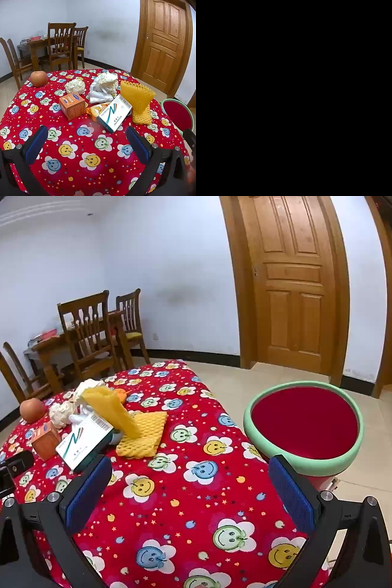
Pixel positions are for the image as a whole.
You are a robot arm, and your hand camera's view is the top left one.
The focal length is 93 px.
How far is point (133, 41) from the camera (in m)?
1.250
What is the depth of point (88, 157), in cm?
15.0
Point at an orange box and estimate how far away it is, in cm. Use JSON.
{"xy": [72, 106], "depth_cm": 20.1}
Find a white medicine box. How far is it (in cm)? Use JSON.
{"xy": [114, 112], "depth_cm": 19.9}
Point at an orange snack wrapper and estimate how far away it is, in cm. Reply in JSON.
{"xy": [96, 110], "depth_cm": 22.2}
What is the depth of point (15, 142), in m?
0.151
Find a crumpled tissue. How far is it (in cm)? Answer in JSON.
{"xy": [74, 86], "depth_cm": 26.6}
